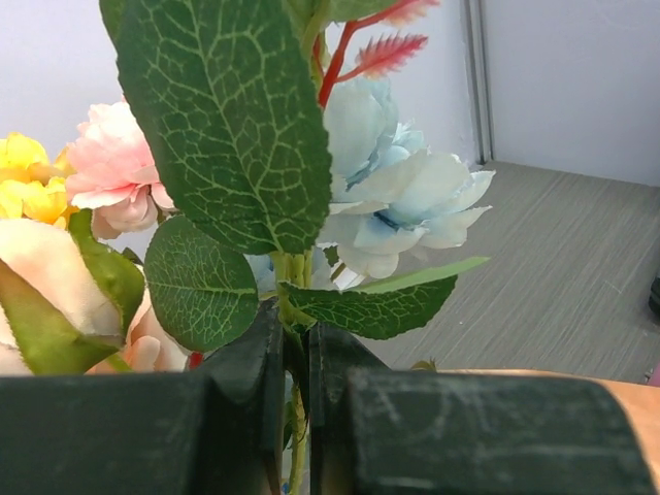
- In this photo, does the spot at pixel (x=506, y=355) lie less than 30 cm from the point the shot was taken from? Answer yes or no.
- no
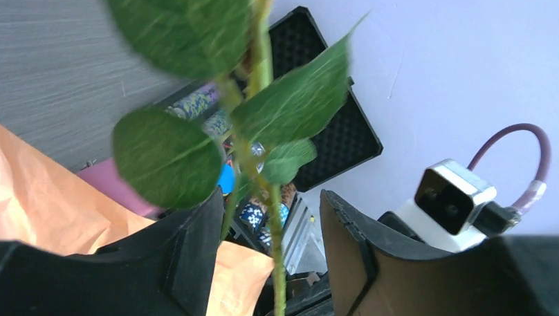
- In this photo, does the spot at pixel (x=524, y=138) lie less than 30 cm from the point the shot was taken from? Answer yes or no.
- no
